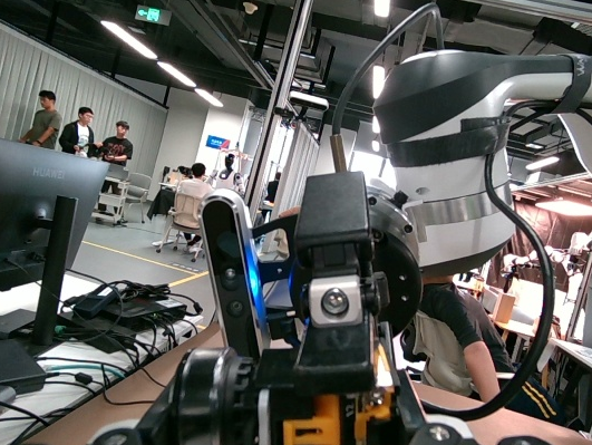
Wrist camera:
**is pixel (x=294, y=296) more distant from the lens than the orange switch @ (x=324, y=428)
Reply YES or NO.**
YES

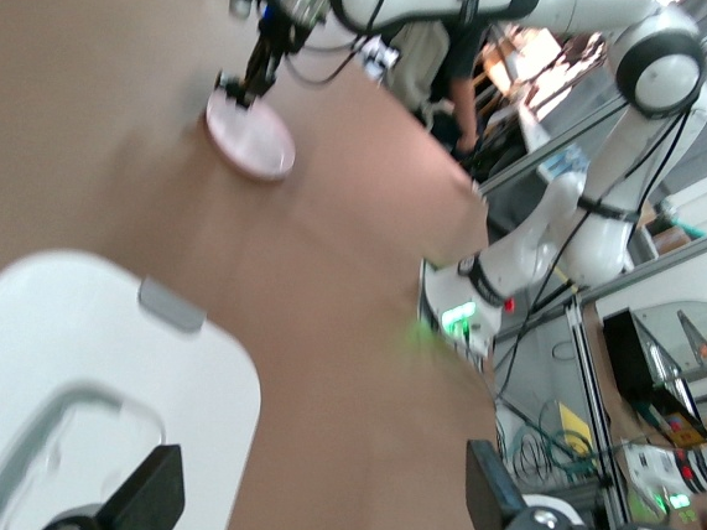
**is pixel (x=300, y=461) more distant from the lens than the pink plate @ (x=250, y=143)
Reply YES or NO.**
NO

